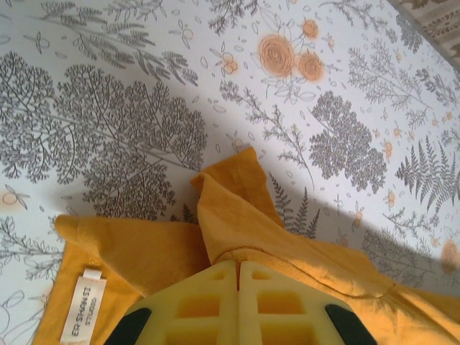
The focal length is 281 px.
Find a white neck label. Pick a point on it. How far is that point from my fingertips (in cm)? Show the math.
Where the fingertips would meet: at (237, 275), depth: about 9.4 cm
White neck label: at (83, 305), depth: about 17.4 cm
Ahead = object depth - fingertip depth = 17.4 - 9.4 = 8.0 cm
Right of the fingertips: about -9.5 cm
Down from the fingertips: about 4.9 cm
Total distance = sqrt(ahead^2 + right^2 + down^2) = sqrt(8.0^2 + (-9.5)^2 + 4.9^2) = 13.4 cm
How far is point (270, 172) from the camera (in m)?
0.250
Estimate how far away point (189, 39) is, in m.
0.218
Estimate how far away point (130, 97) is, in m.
0.196
